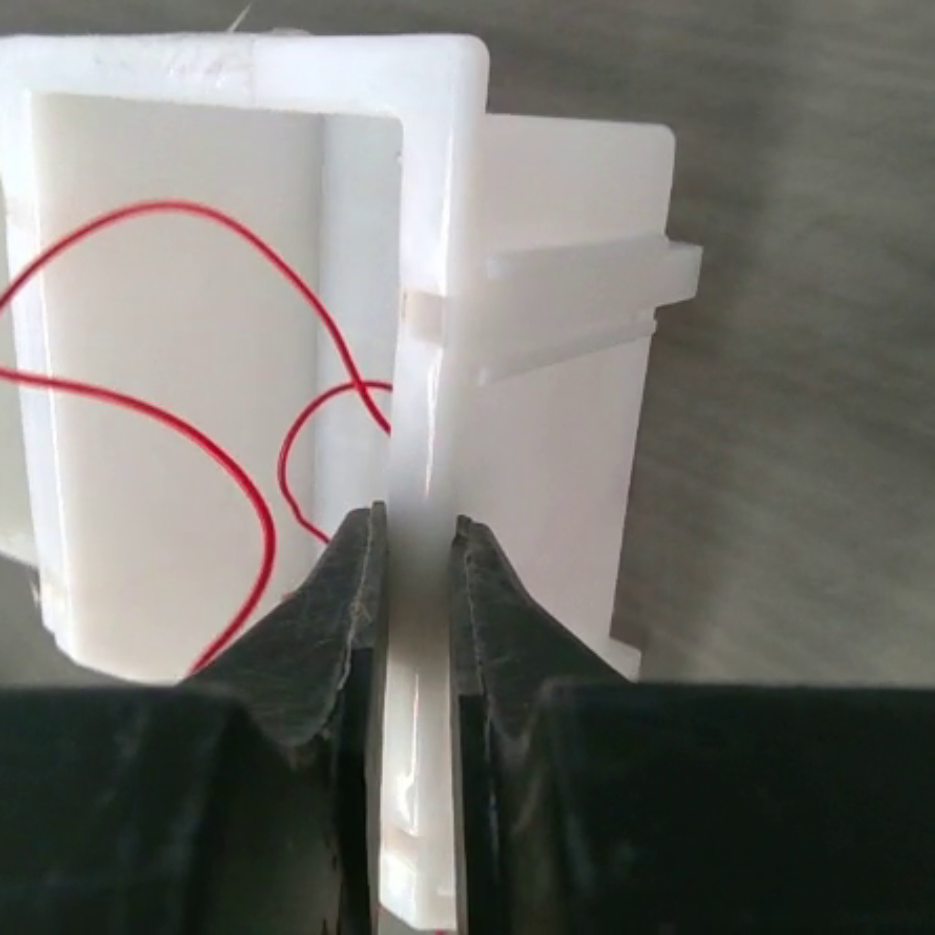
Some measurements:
Could you estimate how far the white divided tray at x=463, y=221 is from the fingertips of the gripper? Give it in centimetres. Roughly is fine. Write numbers in words.
five centimetres

